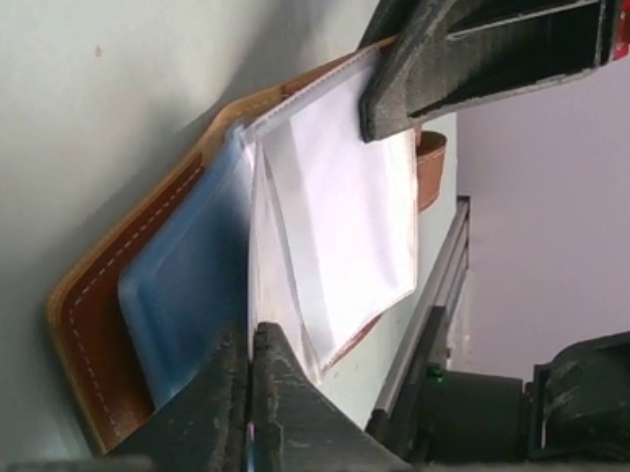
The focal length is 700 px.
From where this photo was taken, how far away is the point at column 36, row 266 (inches)?
Estimated at 4.5 in.

The white credit card seen at column 350, row 212 — depth (inches)?
I'd say 8.5 in.

Check if the open card holder seen at column 90, row 326 is closer to camera than the point at column 163, row 30. Answer yes or no.
yes

Range to the point at column 538, row 380 (inches)?
Looks like 17.5 in.

camera to the point at column 227, row 148 distance pls
Measure in inches.
About 6.6 in from the camera.

Could you estimate how far the point at column 476, row 187 is from the camera (inches)?
Somewhere near 28.3 in.

